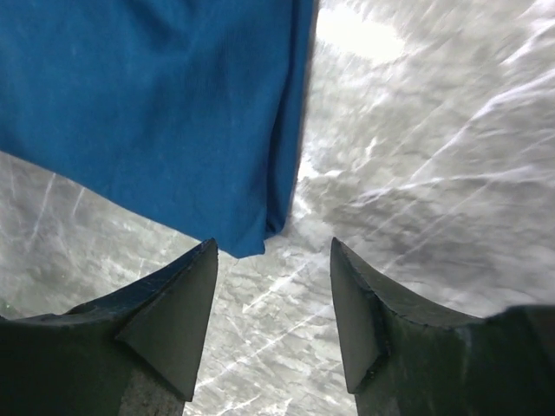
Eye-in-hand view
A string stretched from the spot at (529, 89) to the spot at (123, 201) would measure 0.225 meters.
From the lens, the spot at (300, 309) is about 0.213 meters away.
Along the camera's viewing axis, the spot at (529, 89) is 0.137 meters out.
